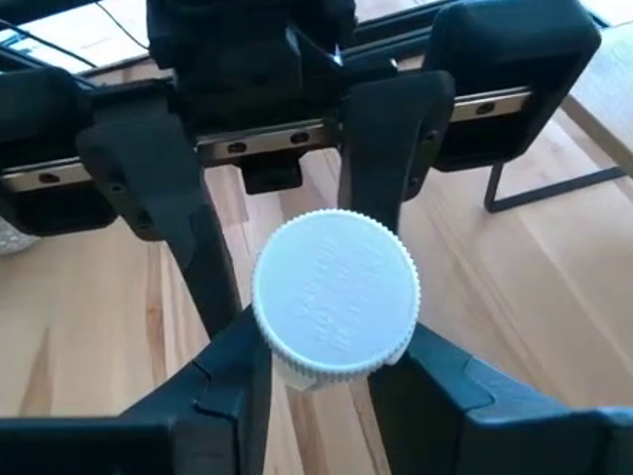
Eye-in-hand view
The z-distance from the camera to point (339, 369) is 2.7 inches.
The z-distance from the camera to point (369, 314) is 2.8 inches.
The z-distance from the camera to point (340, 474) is 11.6 inches.
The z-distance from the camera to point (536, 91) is 6.0 inches.
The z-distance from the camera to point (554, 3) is 5.7 inches.
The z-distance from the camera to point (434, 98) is 5.5 inches.
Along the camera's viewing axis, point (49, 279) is 16.5 inches out.
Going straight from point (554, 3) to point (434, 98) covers 1.8 inches.
